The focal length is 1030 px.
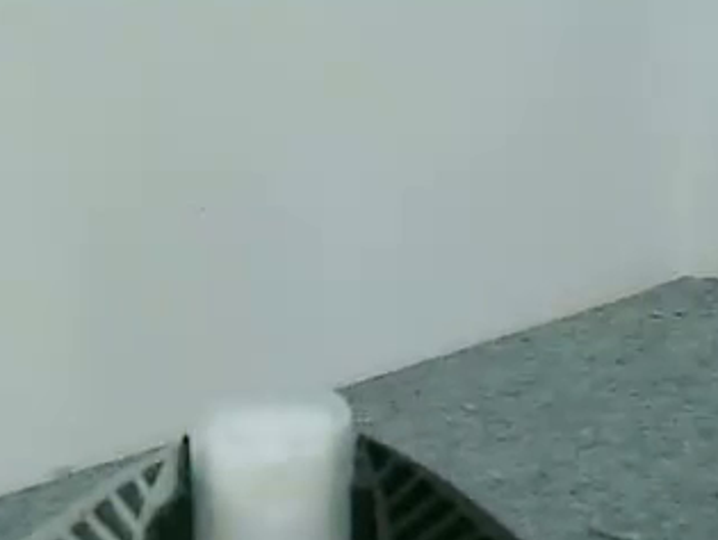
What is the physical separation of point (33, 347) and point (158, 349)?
7.2 cm

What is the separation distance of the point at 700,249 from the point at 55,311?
0.531 m

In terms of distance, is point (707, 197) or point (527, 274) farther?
point (707, 197)

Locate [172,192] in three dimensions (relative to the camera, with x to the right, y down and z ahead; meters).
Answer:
(-0.100, -0.042, 0.549)

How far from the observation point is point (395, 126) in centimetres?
62.6

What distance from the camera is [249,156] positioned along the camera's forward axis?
0.571 meters

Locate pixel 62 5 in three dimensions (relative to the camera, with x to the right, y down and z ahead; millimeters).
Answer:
(-141, -126, 488)

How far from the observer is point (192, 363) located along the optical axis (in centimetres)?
58.6

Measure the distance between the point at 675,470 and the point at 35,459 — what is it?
341 mm

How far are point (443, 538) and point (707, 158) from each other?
757mm

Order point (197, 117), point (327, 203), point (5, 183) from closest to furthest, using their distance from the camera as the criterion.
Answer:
point (5, 183), point (197, 117), point (327, 203)

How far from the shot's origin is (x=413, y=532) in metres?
0.111

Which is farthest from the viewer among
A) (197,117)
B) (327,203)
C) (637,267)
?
(637,267)

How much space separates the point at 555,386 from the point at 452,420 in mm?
85

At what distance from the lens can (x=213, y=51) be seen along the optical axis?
1.772 feet

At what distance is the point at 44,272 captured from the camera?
0.517 m

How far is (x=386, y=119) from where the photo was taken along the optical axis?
2.037 ft

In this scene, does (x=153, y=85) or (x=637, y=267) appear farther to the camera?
(x=637, y=267)

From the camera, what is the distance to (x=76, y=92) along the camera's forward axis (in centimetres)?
50.2

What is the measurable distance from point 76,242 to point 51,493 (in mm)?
132

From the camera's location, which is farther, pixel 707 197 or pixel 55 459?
pixel 707 197

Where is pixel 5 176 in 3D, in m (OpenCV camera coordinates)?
(-0.171, -0.045, 0.493)

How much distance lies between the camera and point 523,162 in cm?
70.0
